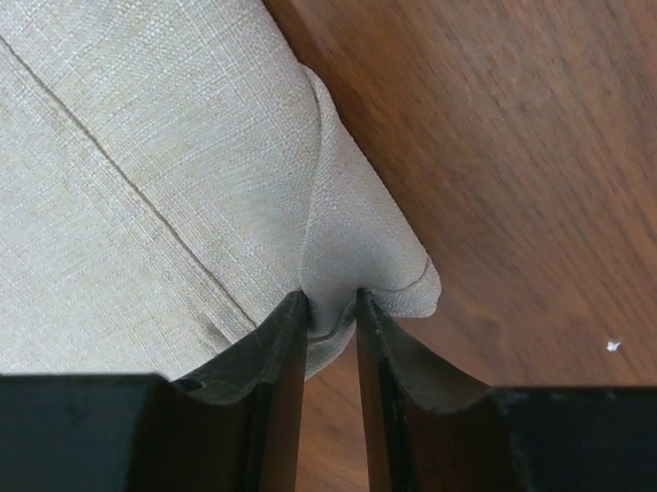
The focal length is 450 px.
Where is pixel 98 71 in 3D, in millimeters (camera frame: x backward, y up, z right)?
(-117, 45, -59)

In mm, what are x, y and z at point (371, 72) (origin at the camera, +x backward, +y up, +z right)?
(-119, 46, 11)

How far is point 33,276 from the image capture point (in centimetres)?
15.4

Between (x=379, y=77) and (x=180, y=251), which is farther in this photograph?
(x=180, y=251)

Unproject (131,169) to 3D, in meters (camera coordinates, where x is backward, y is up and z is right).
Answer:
(-0.131, 0.022, -0.057)

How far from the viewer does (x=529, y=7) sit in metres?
0.107

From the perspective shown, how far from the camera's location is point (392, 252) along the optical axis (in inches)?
5.17

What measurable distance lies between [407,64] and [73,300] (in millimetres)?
134

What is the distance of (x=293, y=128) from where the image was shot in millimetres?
118

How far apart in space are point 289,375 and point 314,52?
0.271 feet

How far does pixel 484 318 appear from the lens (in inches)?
6.23

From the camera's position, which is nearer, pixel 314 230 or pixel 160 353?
pixel 314 230

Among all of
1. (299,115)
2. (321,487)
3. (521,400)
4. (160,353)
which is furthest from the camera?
(321,487)

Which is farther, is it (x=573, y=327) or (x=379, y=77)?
(x=573, y=327)

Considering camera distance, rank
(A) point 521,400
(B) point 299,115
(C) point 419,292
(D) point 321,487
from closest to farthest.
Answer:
1. (A) point 521,400
2. (B) point 299,115
3. (C) point 419,292
4. (D) point 321,487

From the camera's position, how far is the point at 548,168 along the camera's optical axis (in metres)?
0.128

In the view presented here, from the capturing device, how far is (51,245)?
0.147 metres

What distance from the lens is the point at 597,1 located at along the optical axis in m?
0.106

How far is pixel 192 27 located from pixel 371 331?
84mm

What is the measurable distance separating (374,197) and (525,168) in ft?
0.146

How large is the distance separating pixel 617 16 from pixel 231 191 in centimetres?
10.8

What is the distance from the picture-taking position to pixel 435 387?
73 millimetres

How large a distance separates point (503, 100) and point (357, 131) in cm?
4.0
